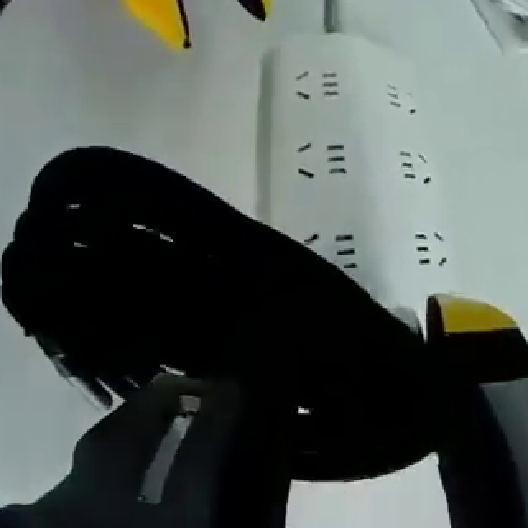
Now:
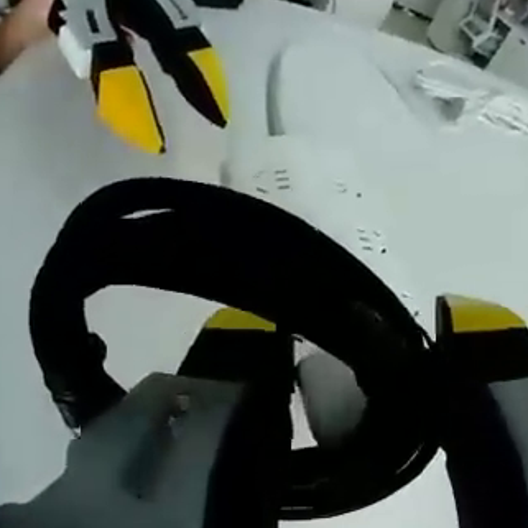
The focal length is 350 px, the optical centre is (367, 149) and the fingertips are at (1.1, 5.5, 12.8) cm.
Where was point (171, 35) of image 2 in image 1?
out of view
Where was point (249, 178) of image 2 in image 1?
[291, 80]
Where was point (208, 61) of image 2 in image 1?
out of view
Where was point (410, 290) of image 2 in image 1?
[443, 231]
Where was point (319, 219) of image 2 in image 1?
[364, 135]
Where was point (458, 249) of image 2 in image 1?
[503, 189]
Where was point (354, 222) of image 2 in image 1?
[401, 143]
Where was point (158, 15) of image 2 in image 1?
out of view
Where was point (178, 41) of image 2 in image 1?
out of view
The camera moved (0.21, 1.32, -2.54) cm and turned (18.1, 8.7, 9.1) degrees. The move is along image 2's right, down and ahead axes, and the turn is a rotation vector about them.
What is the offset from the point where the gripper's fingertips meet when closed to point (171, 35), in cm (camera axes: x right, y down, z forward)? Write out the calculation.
Same point in image 1: out of view, so can't triangulate
Estimated depth ≈ 18.2 cm
Right of the camera ≈ -12.0 cm
Down from the camera ≈ -7.0 cm
From the fingertips = (right, down, depth) - fingertips = (-12.0, -7.0, 18.2) - (1.1, 5.5, 12.8) = (-13.1, -12.5, 5.4) cm
Would closing now pinch that exact spot? no
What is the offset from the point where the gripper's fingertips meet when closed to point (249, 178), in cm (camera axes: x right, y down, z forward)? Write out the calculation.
Same point in image 1: (291, 80)
Lens distortion: too large to triangulate
Estimated depth ≈ 22.5 cm
Right of the camera ≈ -7.9 cm
Down from the camera ≈ 1.9 cm
From the fingertips = (right, down, depth) - fingertips = (-7.9, 1.9, 22.5) - (1.1, 5.5, 12.8) = (-9.0, -3.6, 9.7) cm
Would closing now pinch that exact spot? no
